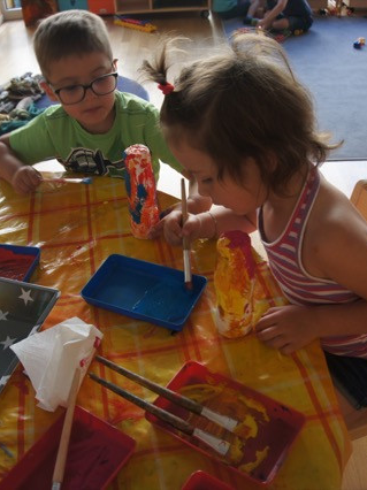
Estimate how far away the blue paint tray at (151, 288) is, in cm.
82.8
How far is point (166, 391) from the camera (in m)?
0.613
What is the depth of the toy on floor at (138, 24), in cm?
447.3
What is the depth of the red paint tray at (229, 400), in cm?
62.5
